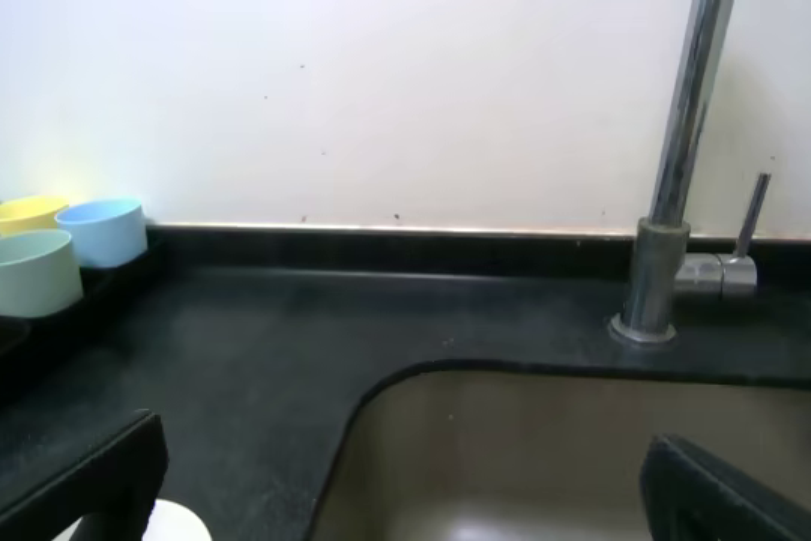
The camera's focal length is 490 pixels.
* **the faucet @ [640, 323] lateral side relative to the gripper:** right
* **Euclidean distance to the tray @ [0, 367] from fingertips (cm):** 37.6
* **the faucet @ [640, 323] depth along approach from the fingertips (cm):** 25.3
